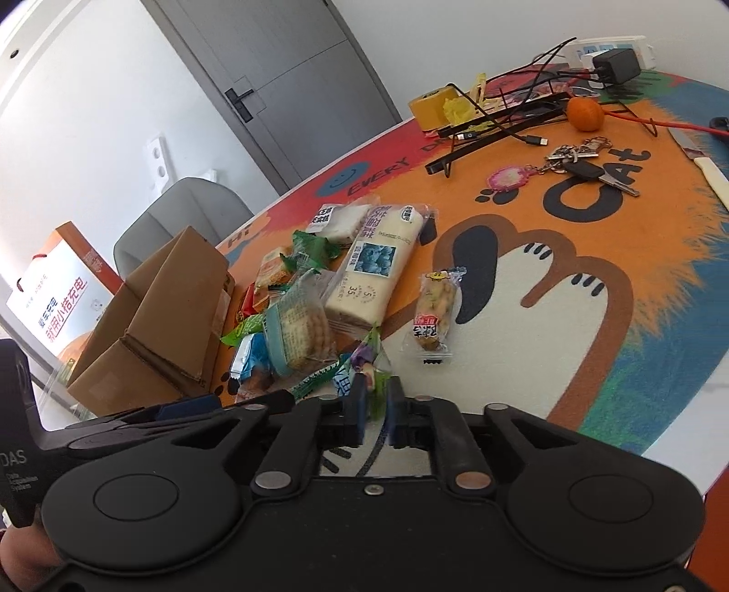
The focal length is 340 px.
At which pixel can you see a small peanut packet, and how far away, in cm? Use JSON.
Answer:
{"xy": [433, 309], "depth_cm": 19.7}

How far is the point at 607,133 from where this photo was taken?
256 mm

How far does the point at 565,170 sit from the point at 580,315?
0.159 metres

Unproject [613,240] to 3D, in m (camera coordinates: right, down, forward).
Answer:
(0.155, -0.039, 0.178)

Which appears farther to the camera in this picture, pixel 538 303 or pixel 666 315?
pixel 538 303

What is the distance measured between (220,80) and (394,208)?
1.857 m

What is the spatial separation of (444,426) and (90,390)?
335 mm

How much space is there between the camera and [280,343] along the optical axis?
0.703 feet

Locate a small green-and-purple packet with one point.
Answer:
(371, 359)

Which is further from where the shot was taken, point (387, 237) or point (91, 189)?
point (91, 189)

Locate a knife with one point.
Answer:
(706, 164)

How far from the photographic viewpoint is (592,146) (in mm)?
248

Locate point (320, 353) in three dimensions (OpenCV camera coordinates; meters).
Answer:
(-0.033, 0.033, 0.207)

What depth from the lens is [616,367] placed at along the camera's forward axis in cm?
13.1

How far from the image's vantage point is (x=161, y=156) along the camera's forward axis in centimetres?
152.5

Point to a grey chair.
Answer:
[182, 218]

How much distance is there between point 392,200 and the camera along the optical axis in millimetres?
357

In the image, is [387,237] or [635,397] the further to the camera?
[387,237]

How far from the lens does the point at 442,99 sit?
428 mm

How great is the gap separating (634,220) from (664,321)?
8.7 centimetres

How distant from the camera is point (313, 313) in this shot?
0.692 ft
